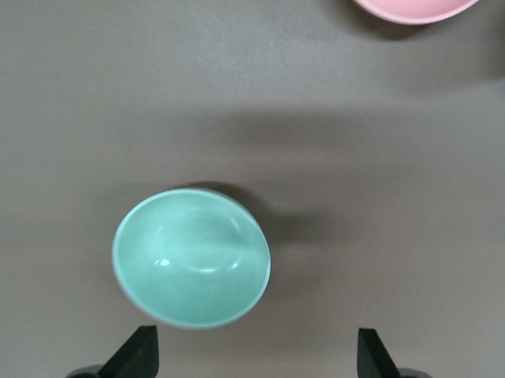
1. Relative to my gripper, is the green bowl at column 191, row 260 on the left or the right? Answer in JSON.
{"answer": "left"}
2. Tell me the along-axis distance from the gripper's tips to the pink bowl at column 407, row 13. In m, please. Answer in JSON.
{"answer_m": 0.105}
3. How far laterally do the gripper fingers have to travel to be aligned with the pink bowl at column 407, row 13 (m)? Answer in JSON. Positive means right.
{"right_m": 0.102}
